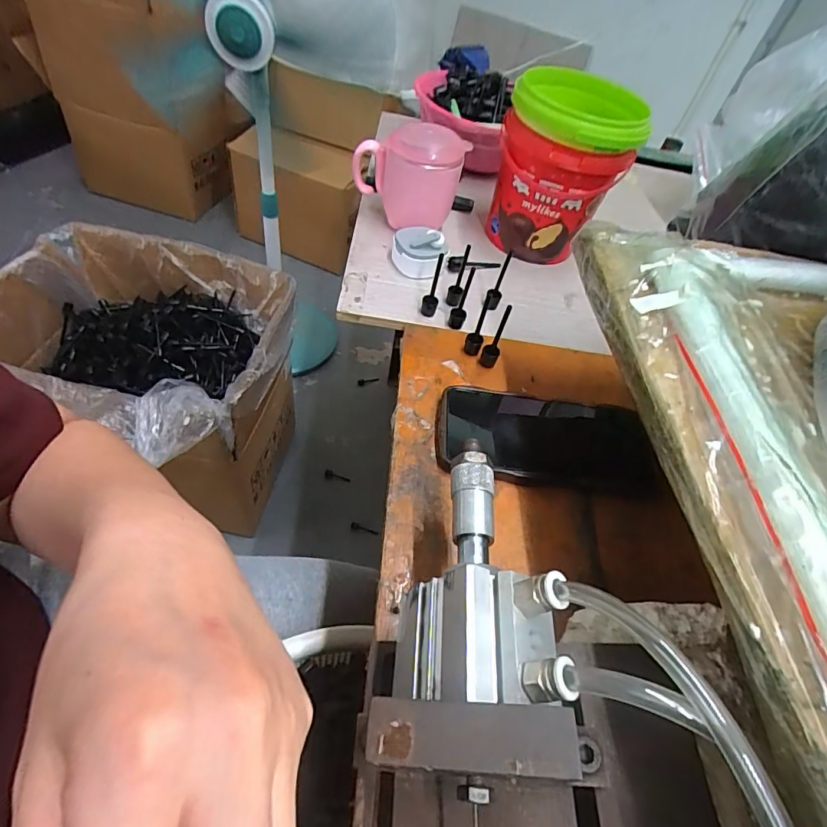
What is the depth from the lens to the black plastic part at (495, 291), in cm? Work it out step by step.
Edge pixels: (510, 252), (488, 308)
Real span parallel to the image plane ≈ 5.8 cm
Span in pixels = √((510 − 488)² + (308 − 252)²) = 60 px
Focal length ≈ 470 px
Distance from the camera = focal length × real span / span in pixels = 470 × 5.8 / 60 = 45.4 cm
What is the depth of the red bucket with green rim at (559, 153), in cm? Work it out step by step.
Edge pixels: (591, 74), (537, 264)
Real span parallel to the image plane ≈ 21.3 cm
Span in pixels = √((591 − 537)² + (264 − 74)²) = 198 px
Distance from the camera = focal length × real span / span in pixels = 470 × 21.3 / 198 = 50.6 cm
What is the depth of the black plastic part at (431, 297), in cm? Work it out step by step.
Edge pixels: (441, 253), (425, 317)
Real span parallel to the image plane ≈ 6.1 cm
Span in pixels = √((441 − 425)² + (317 − 253)²) = 66 px
Distance from the camera = focal length × real span / span in pixels = 470 × 6.1 / 66 = 43.4 cm
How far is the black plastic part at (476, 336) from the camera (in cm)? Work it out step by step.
Edge pixels: (487, 296), (469, 356)
Real span parallel to the image plane ≈ 5.4 cm
Span in pixels = √((487 − 469)² + (356 − 296)²) = 63 px
Distance from the camera = focal length × real span / span in pixels = 470 × 5.4 / 63 = 40.3 cm
